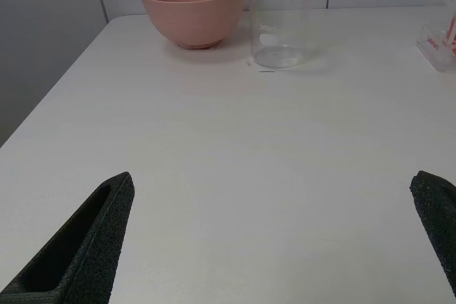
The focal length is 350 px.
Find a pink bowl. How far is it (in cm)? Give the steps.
Location: (196, 22)
Endpoints: (153, 24), (237, 24)
Size in pixels = 237 - 153 = 84 px
Actual size: about 11.5 cm
Depth = focal length * actual size / size in pixels = 350 * 11.5 / 84 = 47.9 cm
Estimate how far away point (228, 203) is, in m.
0.292
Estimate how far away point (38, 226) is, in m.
0.284
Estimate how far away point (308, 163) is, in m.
0.322
